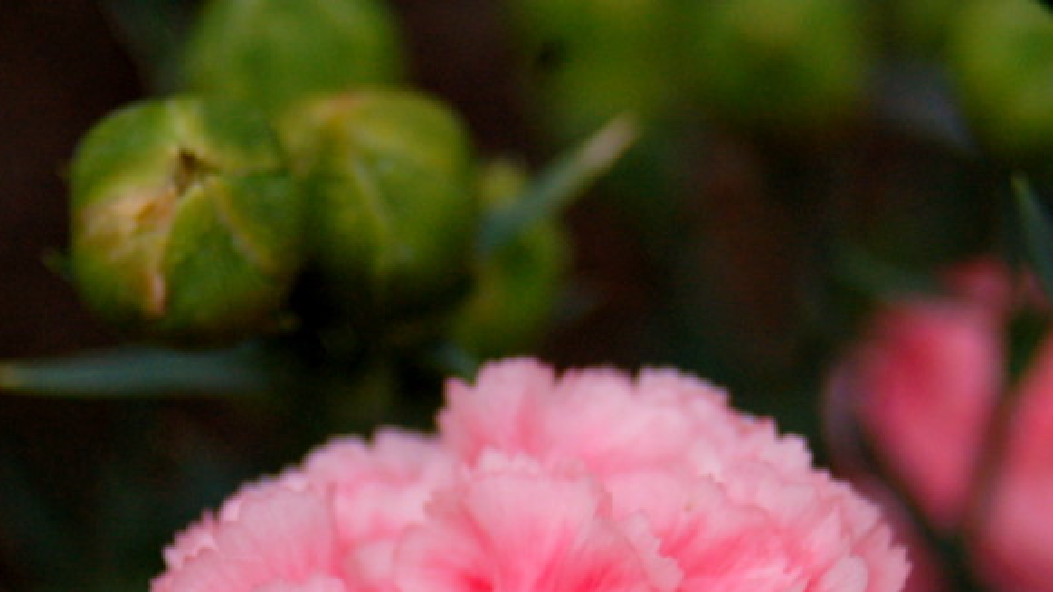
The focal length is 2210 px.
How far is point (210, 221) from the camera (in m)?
0.161
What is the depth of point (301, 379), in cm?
18.4
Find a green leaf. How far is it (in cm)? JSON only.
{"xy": [131, 372], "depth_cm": 18.1}
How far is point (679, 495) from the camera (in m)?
0.145
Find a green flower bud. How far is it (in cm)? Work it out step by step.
Location: (185, 219)
Edges: (140, 102), (228, 337)
Size in the image = √((228 − 140)² + (337 − 102)²) = 251 px
Real size ≈ 1.8 cm
Distance = focal length × real size / size in the image = 2210 × 1.8 / 251 = 15.8 cm
